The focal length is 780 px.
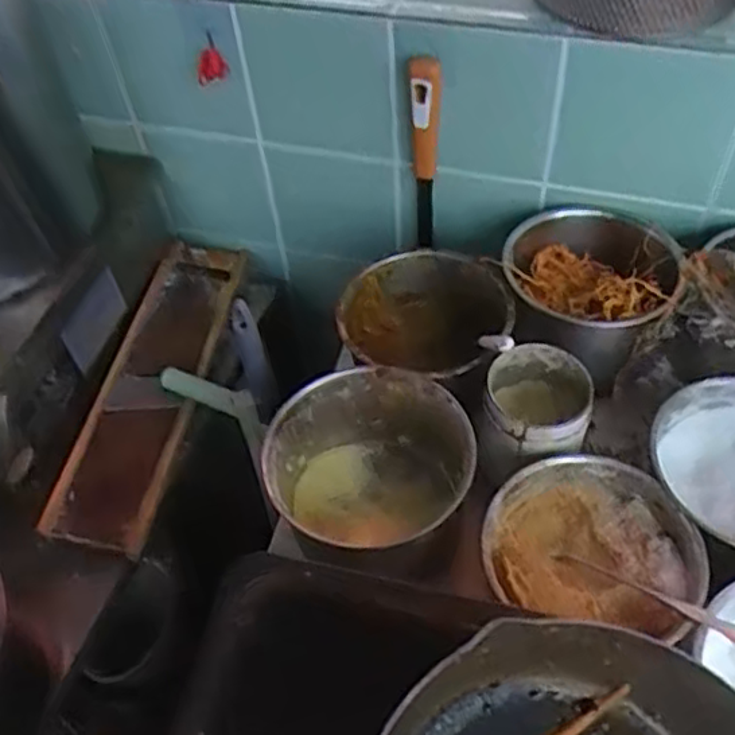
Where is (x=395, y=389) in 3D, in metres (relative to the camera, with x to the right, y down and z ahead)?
(0.022, 0.018, 0.622)

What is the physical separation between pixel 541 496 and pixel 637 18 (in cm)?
36.7

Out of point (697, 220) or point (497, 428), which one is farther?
point (697, 220)

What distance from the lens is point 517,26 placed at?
0.584 meters

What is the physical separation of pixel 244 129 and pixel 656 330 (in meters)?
0.429

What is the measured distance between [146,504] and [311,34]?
0.447 metres

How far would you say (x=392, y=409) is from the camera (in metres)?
0.646

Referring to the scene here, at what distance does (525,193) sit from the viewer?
0.687 m

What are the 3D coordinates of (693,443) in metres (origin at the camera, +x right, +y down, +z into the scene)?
(0.251, 0.058, 0.599)

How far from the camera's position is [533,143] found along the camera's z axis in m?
0.647

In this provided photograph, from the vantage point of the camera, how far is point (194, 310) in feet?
2.941

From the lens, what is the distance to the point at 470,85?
608mm

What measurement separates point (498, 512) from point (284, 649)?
0.611 ft

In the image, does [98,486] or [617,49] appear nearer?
[617,49]

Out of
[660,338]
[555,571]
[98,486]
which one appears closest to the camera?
[555,571]

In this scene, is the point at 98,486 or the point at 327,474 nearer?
the point at 327,474

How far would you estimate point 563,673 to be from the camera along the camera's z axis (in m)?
0.397

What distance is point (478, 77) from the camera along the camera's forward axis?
605mm

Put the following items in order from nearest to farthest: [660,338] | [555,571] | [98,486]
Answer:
[555,571] < [660,338] < [98,486]

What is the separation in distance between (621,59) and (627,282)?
0.552 ft

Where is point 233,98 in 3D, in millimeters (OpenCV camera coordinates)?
(-118, -237, 686)

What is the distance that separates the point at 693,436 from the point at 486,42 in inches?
13.36

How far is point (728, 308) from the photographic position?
1.968ft
